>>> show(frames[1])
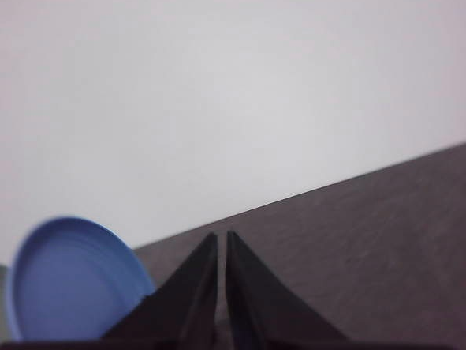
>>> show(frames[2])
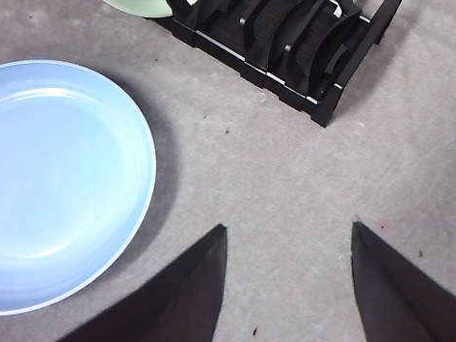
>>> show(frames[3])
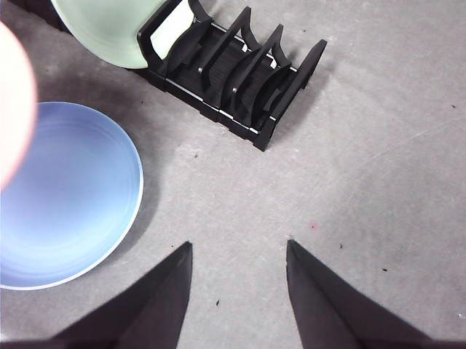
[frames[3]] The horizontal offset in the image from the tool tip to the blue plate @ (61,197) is 193mm to the left.
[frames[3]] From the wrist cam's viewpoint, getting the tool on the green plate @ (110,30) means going up.
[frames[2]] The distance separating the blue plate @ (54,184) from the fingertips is 297mm.
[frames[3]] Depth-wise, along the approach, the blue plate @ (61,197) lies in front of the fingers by 222mm.
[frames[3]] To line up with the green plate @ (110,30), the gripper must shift left.
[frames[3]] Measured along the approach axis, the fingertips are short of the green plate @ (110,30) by 288mm.
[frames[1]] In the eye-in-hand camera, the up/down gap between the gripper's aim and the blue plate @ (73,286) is 186mm down.
